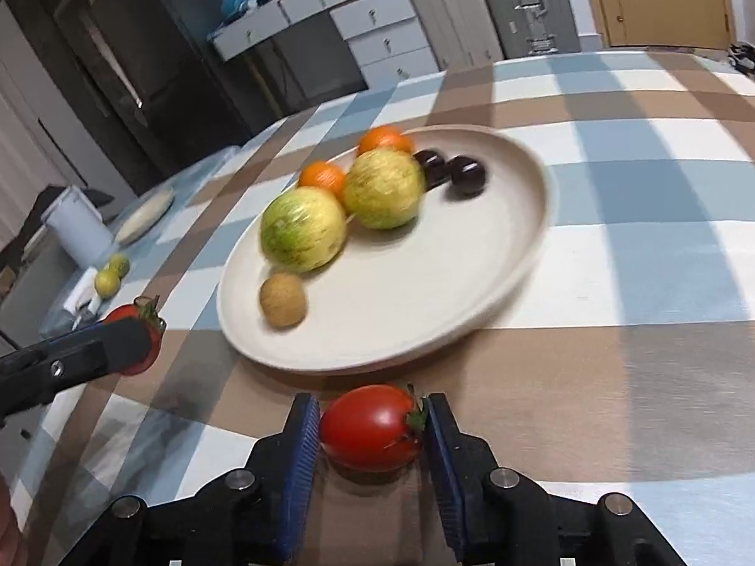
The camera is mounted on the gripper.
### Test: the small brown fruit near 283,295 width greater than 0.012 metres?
Yep

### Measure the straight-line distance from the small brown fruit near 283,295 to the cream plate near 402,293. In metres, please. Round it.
0.06 metres

